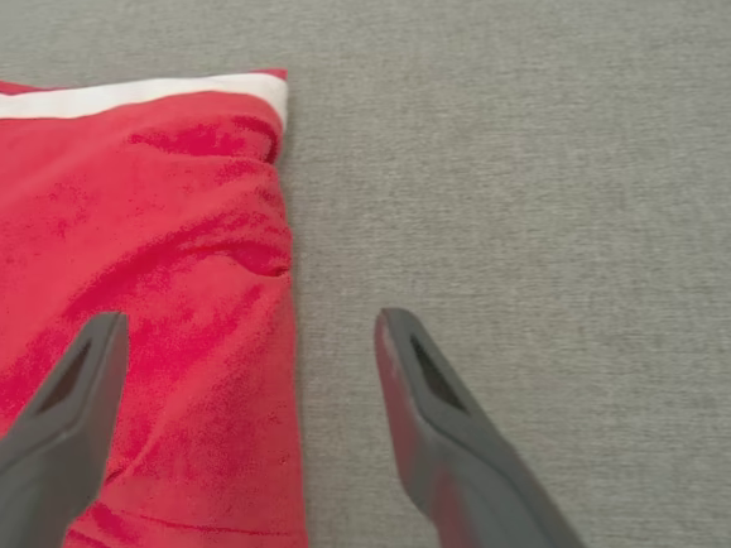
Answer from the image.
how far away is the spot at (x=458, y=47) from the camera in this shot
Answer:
266mm
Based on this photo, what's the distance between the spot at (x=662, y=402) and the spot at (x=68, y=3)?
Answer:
332mm
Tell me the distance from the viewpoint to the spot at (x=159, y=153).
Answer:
197mm
